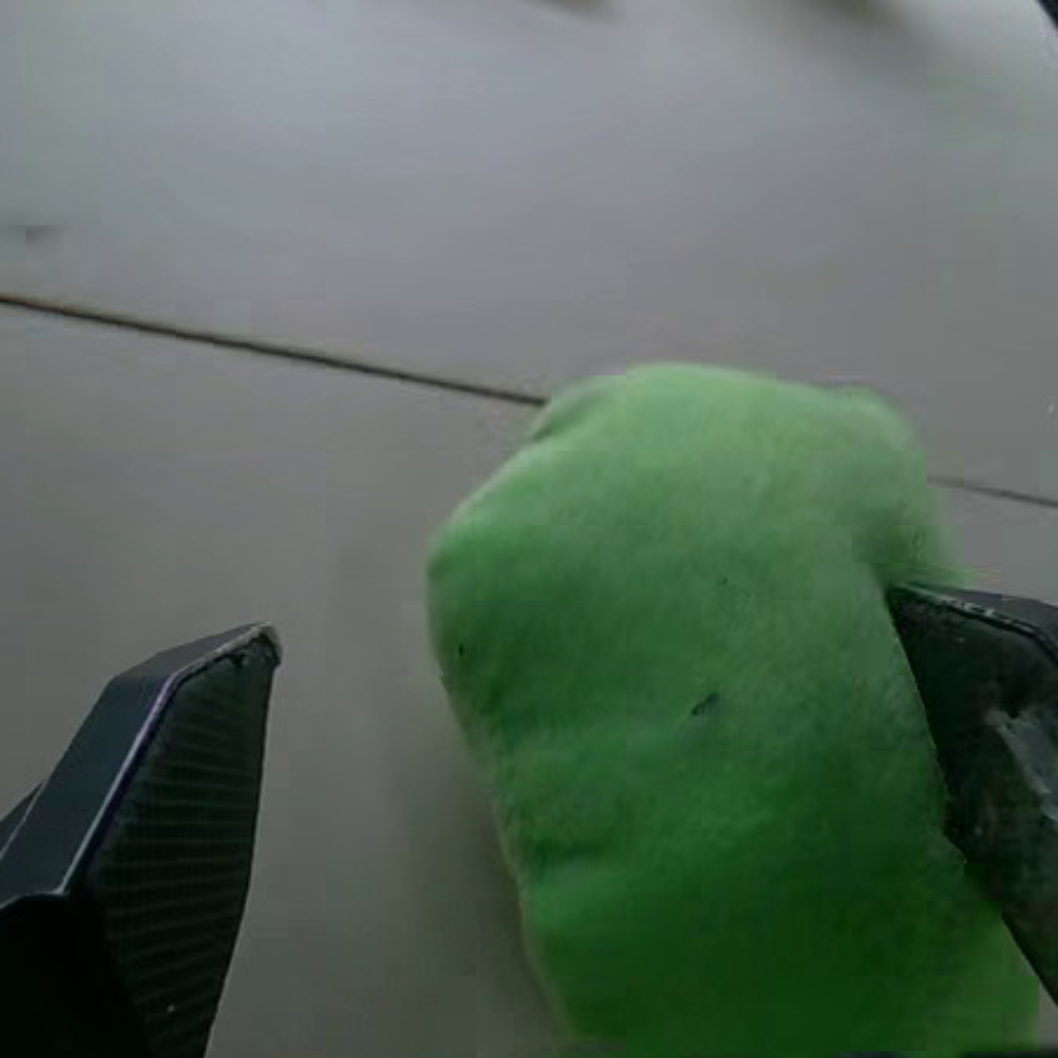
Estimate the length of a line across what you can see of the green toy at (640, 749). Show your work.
Real size ~ 4.6 cm
Edge pixels: (487, 782), (916, 691)
Apparent size = sqrt((916 - 487)**2 + (782 - 691)**2) = 439 px
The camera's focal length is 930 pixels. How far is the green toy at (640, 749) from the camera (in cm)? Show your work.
Depth = focal length * real size / apparent size = 930 * 4.6 / 439 = 9.7 cm
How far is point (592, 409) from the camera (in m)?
0.118
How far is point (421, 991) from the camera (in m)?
0.110
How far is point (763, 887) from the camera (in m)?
0.091
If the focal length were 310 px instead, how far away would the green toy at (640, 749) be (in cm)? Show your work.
Depth = focal length * real size / apparent size = 310 * 4.6 / 439 = 3.2 cm
